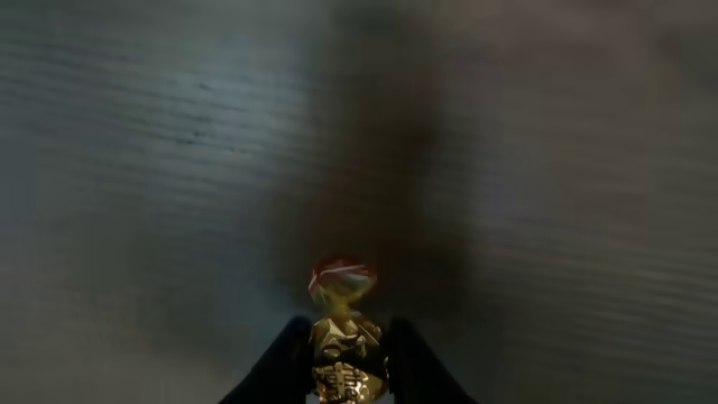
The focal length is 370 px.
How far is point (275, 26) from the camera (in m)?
0.093
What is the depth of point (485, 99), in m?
0.097
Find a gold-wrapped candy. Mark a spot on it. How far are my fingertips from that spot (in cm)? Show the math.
Where the fingertips would meet: at (358, 318), depth ~ 9.9 cm
Gold-wrapped candy: at (350, 357), depth ~ 8.5 cm
Ahead = object depth - fingertip depth = 8.5 - 9.9 = -1.4 cm
Right of the fingertips ~ -0.2 cm
Down from the fingertips ~ 0.5 cm
Distance = sqrt(ahead**2 + right**2 + down**2) = sqrt((-1.4)**2 + (-0.2)**2 + 0.5**2) = 1.5 cm
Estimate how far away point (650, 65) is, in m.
0.095
